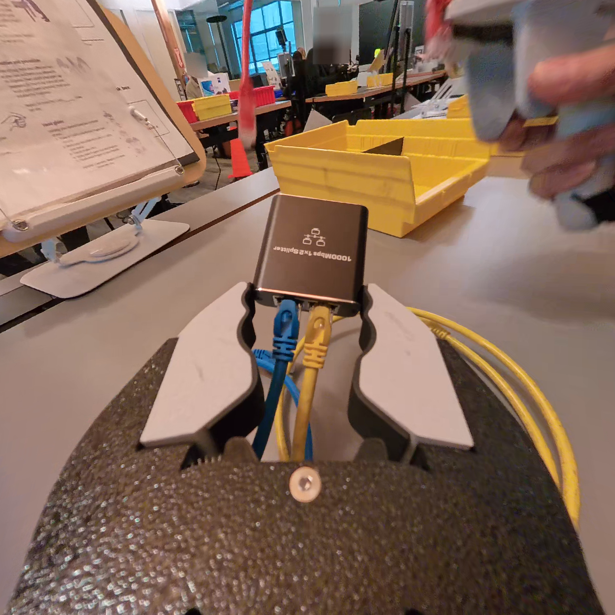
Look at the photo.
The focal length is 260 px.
<question>Which of these two is further from the camera: the switch at (313, 253), the yellow bin at (376, 179)? Answer in a sentence.</question>
<answer>The yellow bin is deeper.</answer>
<question>Which of these two is further from the camera: point (388, 74), the grey table at (482, 282)? Answer in a sentence.</question>
<answer>Point (388, 74) is deeper.</answer>
<question>Which of these two is further from the camera: point (381, 594), point (38, 59)? Answer in a sentence.</question>
<answer>Point (38, 59) is deeper.</answer>
<question>Which of these two is further from the camera: point (436, 402), point (283, 151)? Answer in a sentence.</question>
<answer>Point (283, 151) is deeper.</answer>
<question>Which of these two is further from the camera: point (552, 372), point (584, 250)? Answer in a sentence.</question>
<answer>Point (584, 250) is deeper.</answer>
<question>I want to know how far the grey table at (482, 282) is from the yellow bin at (376, 179). [inches] Tell me briefly.</question>
<answer>roughly 6.9 inches</answer>
